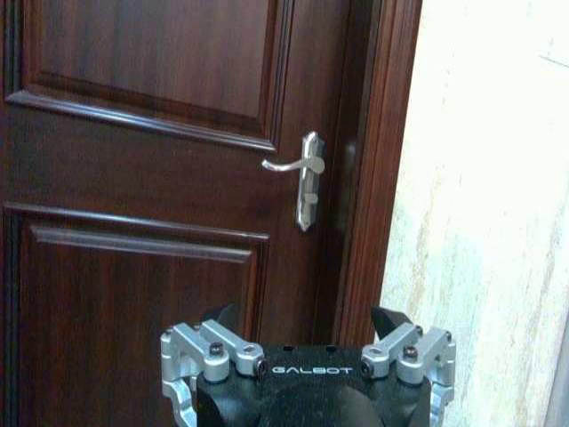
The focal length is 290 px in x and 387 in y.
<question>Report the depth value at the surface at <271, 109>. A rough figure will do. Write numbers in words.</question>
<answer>Fifty-four centimetres</answer>
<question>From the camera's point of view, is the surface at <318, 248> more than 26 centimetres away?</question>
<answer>Yes</answer>
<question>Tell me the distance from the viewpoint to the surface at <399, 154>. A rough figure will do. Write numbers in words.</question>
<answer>Forty-eight centimetres</answer>
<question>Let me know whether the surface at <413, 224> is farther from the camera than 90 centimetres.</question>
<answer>No</answer>
